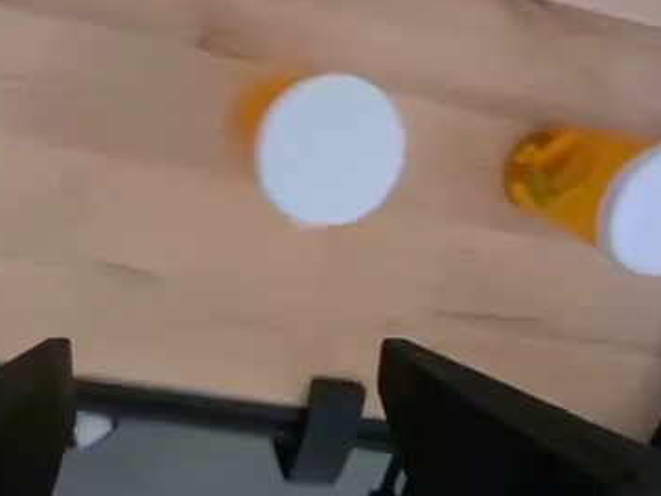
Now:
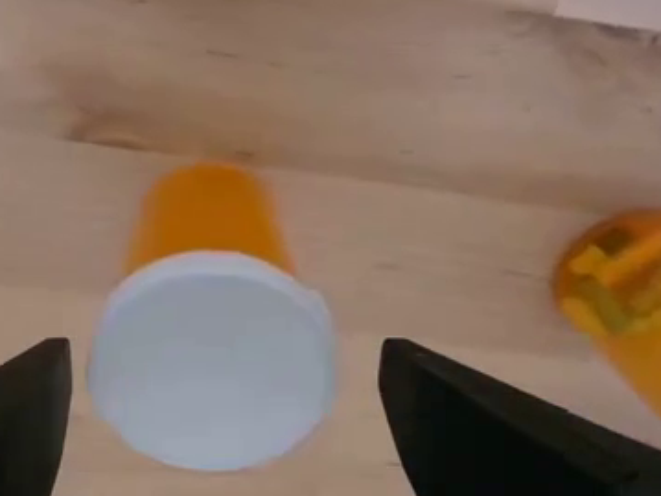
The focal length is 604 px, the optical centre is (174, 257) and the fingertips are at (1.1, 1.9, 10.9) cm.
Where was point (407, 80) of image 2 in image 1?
[415, 23]
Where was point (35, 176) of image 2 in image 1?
[167, 73]
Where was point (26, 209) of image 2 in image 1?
[157, 99]
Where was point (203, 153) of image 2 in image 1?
[284, 65]
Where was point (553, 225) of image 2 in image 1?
[504, 130]
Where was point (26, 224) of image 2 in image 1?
[155, 111]
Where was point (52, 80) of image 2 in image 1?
[189, 2]
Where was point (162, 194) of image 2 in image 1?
[254, 94]
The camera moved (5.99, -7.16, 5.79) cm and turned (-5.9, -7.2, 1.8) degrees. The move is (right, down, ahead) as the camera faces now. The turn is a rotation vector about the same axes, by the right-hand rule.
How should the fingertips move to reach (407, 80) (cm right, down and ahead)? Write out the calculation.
In image 1: (415, 23)
Lens distortion: small
With the camera's turn undone = (415, 23) rotated by (5.9, 7.2, -1.8) degrees = (514, -79)
Disparity in y = -79 − 80 = -159 px
Pixels from centre = -79 − 257 = -336 px
Depth = (focal length × move down − pixels from centre × move ahead) / disparity = (604 × (-7.16) − (-336) × 5.79) / (-159) = (-4324.64 − (-1945.44)) / (-159) = -2379.2 / (-159) = 15.0 cm
Right of the camera = (x − centre x) × depth / focal length = (407 − 174) × 15.0 / 604 = 5.8 cm
Down from the camera = (y − centre y) × depth / focal length = (80 − 257) × 15.0 / 604 = -4.4 cm
Offset = (right, down, depth) − fingertips = (5.8, -4.4, 15.0) − (1.1, 1.9, 10.9) = (4.7, -6.3, 4.1) cm
Would the fingertips close on that exact spot? no
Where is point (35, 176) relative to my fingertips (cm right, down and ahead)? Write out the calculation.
In image 1: (167, 73)
Lens distortion: small
With the camera's turn undone = (167, 73) rotated by (5.9, 7.2, -1.8) degrees = (237, 0)
Disparity in x = 237 − 35 = 202 px
Pixels from centre = 237 − 174 = 63 px
Depth = (focal length × move right − pixels from centre × move ahead) / disparity = (604 × 5.99 − 63 × 5.79) / 202 = (3617.96 − 364.77) / 202 = 3253.19 / 202 = 16.1 cm
Right of the camera = (x − centre x) × depth / focal length = (35 − 174) × 16.1 / 604 = -3.7 cm
Down from the camera = (y − centre y) × depth / focal length = (176 − 257) × 16.1 / 604 = -2.2 cm
Offset = (right, down, depth) − fingertips = (-3.7, -2.2, 16.1) − (1.1, 1.9, 10.9) = (-4.8, -4.1, 5.2) cm
Would the fingertips close on that exact spot? no
